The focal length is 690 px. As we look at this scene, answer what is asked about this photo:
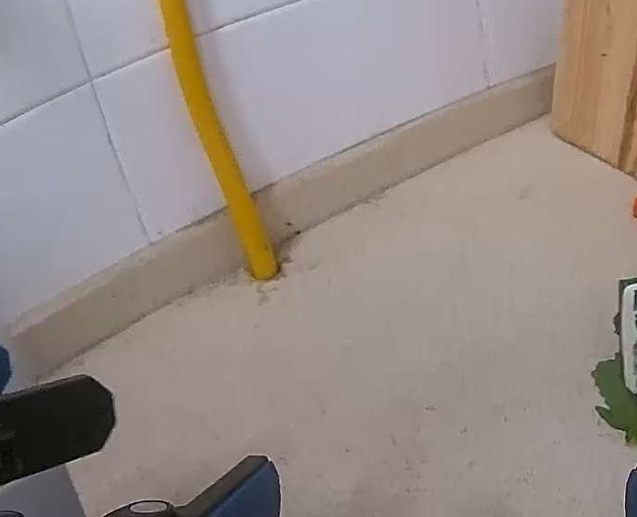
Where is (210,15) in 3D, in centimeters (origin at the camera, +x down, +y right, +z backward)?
(-16.7, -8.0, -45.4)

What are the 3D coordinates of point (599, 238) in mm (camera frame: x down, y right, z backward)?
(-16, 191, -444)

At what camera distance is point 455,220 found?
504 mm

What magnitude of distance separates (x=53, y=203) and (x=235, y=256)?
0.467 feet

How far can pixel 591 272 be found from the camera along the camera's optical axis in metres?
0.416

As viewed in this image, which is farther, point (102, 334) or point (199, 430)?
point (102, 334)

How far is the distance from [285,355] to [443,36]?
0.305 metres

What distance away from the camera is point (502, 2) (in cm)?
56.9

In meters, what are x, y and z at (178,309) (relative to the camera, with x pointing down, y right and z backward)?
(0.036, -0.103, -0.495)

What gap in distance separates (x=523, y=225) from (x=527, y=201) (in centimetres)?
3.6

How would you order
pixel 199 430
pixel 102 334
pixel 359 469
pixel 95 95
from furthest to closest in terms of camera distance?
pixel 102 334 → pixel 95 95 → pixel 199 430 → pixel 359 469

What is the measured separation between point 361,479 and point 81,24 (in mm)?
326

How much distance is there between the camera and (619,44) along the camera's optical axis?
1.490ft

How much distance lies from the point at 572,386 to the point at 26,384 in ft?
1.254

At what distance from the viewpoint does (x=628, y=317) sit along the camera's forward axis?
29.8 centimetres

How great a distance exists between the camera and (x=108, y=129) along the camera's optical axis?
0.450 m

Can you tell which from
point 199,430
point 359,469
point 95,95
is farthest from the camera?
point 95,95

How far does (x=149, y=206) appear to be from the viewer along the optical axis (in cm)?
48.7

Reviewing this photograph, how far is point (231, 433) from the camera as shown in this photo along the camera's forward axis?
14.90 inches

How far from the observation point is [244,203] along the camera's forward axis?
0.480 metres

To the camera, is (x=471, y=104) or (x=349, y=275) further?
(x=471, y=104)

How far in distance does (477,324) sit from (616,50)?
0.784 ft

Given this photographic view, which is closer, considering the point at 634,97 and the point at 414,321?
the point at 414,321
